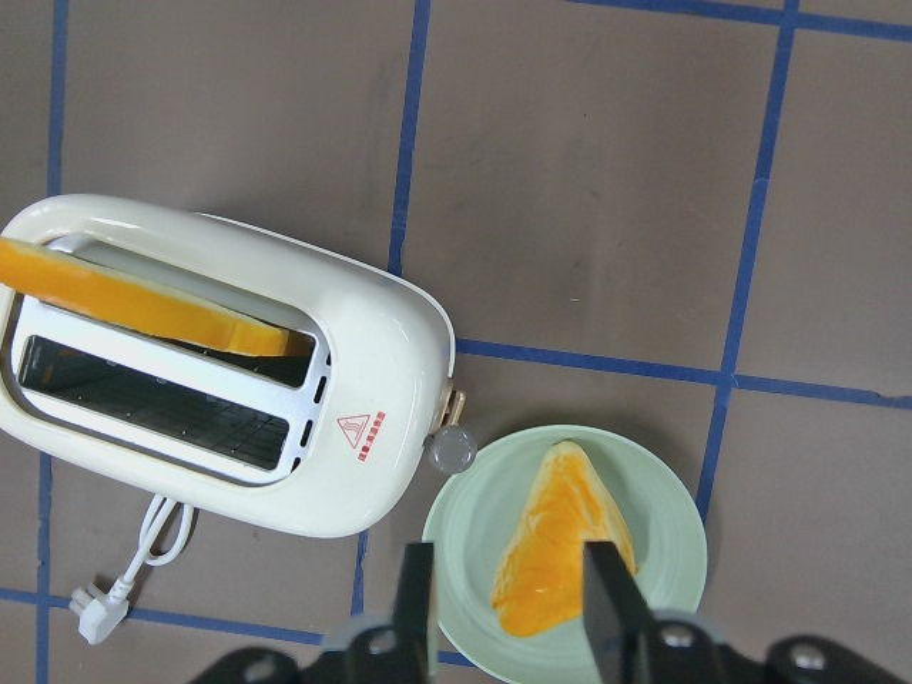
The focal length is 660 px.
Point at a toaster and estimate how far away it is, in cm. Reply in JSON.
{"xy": [305, 445], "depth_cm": 31.4}
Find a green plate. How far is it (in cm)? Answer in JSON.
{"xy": [473, 516], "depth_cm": 48.1}
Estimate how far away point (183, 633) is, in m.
0.51
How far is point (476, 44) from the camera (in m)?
0.44
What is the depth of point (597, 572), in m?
0.14
